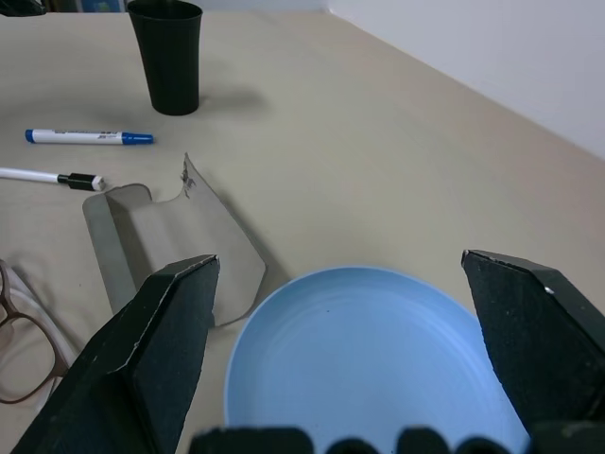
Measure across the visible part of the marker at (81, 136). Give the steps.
True span ≈ 12.2 cm
Edges: (24, 136), (153, 138)
Span in pixels = √((153 - 24)² + (138 - 136)²) = 129 px
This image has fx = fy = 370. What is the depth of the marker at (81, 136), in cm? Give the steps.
Distance from the camera = focal length · true span / span in pixels = 370 · 12.2 / 129 = 35.0 cm
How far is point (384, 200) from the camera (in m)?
0.389
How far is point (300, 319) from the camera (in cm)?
26.1
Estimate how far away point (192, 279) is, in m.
0.085
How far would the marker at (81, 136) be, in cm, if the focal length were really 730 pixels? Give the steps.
Distance from the camera = focal length · true span / span in pixels = 730 · 12.2 / 129 = 69.0 cm
